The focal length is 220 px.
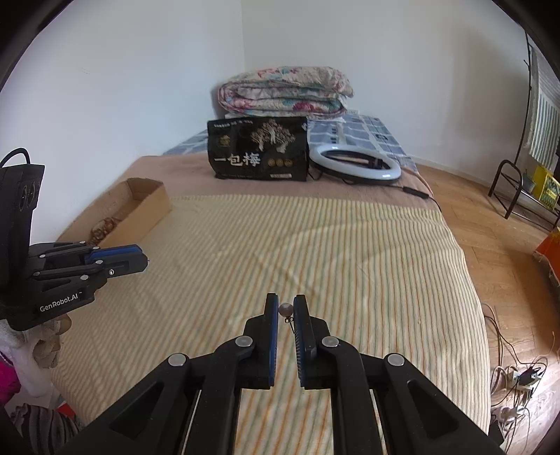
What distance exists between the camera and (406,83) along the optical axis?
1.031 m

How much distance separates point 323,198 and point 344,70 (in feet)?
4.530

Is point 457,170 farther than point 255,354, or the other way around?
point 457,170

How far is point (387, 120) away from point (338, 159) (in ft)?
3.891

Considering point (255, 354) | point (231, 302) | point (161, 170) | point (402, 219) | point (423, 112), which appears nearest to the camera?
point (255, 354)

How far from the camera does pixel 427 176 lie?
4.128ft

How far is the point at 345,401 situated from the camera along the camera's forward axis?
0.144 ft

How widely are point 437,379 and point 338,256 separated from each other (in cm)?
21.9

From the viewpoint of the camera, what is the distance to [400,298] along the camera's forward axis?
0.246 m

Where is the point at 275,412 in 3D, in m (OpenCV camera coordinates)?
(-0.005, 0.164, 0.161)

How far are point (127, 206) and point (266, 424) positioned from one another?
1.726ft

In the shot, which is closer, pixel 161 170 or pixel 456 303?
pixel 456 303

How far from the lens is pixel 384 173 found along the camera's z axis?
0.443 m

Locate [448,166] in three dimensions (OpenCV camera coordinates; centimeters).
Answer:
(141.6, -65.3, 132.9)

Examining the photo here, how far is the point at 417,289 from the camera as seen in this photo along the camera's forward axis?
0.827ft

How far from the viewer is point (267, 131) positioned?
417mm

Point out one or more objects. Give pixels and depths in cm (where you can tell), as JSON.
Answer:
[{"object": "folded floral quilt", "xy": [283, 90], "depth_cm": 95.0}, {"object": "black snack bag", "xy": [258, 151], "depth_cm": 44.9}, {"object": "white ring light", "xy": [354, 165]}]

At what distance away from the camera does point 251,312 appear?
24.7cm
